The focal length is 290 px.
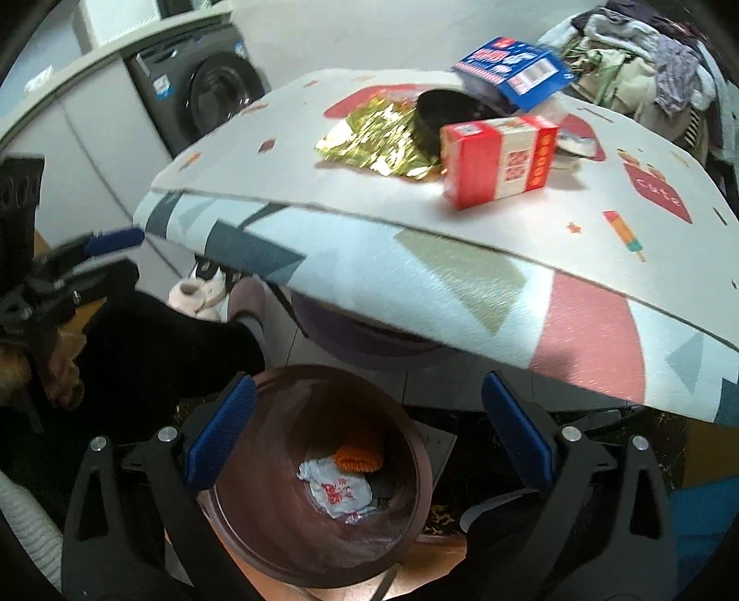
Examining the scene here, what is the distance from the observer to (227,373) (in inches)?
17.63

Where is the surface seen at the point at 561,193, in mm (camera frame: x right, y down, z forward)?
(156, -83, 183)

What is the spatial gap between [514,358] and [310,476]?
441 mm

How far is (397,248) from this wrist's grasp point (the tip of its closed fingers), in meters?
0.08

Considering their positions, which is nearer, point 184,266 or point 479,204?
point 479,204

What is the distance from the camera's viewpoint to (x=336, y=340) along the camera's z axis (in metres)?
0.54

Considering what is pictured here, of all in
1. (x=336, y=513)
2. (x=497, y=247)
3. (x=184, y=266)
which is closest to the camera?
(x=497, y=247)

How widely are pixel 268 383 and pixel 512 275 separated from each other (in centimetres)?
28.0

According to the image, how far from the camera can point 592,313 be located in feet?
0.42

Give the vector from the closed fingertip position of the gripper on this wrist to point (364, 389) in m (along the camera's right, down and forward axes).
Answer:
(-0.007, 0.063, 0.165)

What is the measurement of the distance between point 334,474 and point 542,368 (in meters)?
0.41

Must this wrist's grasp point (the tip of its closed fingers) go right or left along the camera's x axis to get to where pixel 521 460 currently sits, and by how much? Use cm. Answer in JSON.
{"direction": "right", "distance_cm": 4.7}

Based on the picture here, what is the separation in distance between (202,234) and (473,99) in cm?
28.5

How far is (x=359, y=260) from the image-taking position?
7.05 inches

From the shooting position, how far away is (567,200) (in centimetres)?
17.7

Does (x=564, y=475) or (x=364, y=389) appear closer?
(x=564, y=475)

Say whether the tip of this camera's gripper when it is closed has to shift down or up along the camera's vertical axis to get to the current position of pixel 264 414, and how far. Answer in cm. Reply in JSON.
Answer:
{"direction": "down", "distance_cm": 12.7}

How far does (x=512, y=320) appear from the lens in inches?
5.52

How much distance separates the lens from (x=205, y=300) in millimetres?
814

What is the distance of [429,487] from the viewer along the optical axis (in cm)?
21.8

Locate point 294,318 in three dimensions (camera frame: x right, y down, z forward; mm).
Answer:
(-177, 53, 653)

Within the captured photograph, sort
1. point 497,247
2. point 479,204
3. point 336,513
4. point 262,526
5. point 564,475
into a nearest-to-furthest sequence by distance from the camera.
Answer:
point 564,475
point 497,247
point 479,204
point 262,526
point 336,513

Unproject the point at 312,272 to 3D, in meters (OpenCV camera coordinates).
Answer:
(-0.038, -0.015, 0.184)

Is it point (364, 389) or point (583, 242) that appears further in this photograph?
point (364, 389)

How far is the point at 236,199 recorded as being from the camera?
9.73 inches

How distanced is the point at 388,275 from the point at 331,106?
0.34m

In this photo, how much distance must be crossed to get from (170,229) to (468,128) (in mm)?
316
